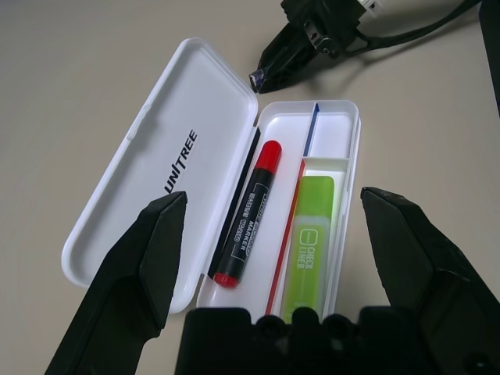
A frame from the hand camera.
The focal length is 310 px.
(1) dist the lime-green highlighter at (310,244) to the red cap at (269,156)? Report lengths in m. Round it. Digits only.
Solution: 0.08
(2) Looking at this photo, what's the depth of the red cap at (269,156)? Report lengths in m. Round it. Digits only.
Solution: 0.25
